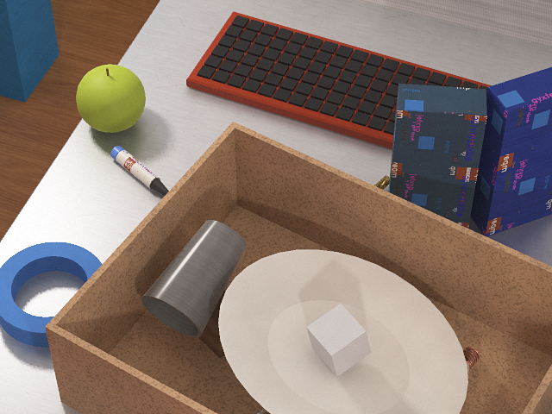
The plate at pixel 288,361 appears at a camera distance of 1.22 m.
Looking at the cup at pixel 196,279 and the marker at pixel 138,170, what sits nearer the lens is the cup.
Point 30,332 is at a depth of 1.31 m.
